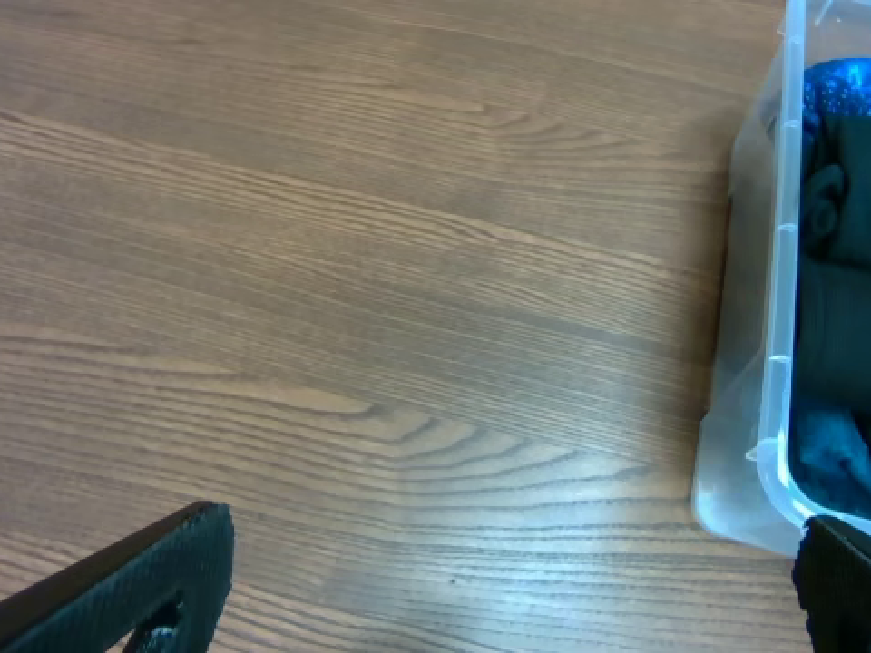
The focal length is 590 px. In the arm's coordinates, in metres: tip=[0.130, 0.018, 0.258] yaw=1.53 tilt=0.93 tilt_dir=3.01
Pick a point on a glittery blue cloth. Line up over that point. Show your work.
Glittery blue cloth: pixel (855, 87)
Spot straight below the gripper: (450, 600)
Error right in the picture ≈ 0.242 m
Error up in the picture ≈ 0.304 m
Picture right, in the arm's axes = (cos(yaw), sin(yaw)) = (cos(1.53), sin(1.53)) = (0.041, 0.999)
Picture up, in the arm's axes = (-sin(yaw), cos(yaw)) = (-0.999, 0.041)
Move = error right · picture right + error up · picture up = 0.242 · (0.041, 0.999) + 0.304 · (-0.999, 0.041) = (-0.294, 0.254) m
Goal = tip + move = (0.130, 0.018) + (-0.294, 0.254) = (-0.164, 0.272) m
Length of the move = √((-0.294)² + 0.254²) = 0.389 m
Lined up before the move (within 0.02 m)? 0.389 ≥ 0.02, so no
